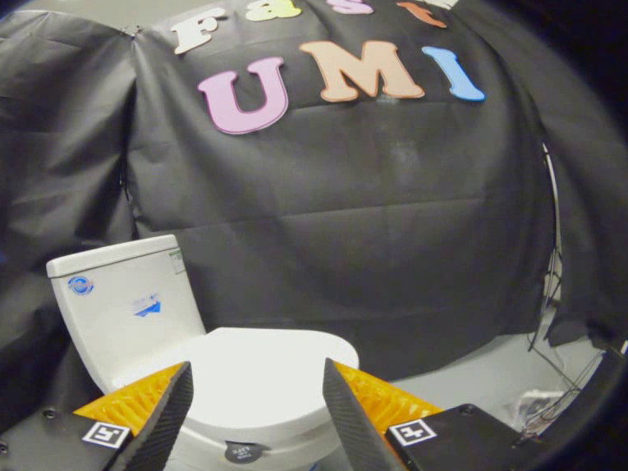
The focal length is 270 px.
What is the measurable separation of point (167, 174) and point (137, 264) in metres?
0.449

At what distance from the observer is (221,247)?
0.815m

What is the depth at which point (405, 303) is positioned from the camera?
779 millimetres

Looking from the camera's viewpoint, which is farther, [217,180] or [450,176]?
[217,180]

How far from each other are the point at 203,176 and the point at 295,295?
530mm

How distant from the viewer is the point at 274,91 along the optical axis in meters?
0.726

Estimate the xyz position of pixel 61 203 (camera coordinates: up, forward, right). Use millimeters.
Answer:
(135, 514, -703)

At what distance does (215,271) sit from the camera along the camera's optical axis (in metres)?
0.818

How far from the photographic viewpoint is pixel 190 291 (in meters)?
0.636

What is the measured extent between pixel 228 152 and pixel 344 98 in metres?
0.406

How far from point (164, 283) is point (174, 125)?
65.0 centimetres

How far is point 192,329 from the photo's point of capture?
23.51 inches

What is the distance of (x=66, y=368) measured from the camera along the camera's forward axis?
1.278 feet

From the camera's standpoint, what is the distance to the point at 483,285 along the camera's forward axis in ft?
2.500

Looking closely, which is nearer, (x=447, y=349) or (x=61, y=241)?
(x=61, y=241)

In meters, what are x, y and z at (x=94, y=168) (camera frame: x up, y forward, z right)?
(0.283, 0.640, -0.692)

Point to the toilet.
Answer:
[191,343]

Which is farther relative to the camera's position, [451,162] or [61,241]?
[451,162]

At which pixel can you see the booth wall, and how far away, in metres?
[347, 203], 0.763 metres
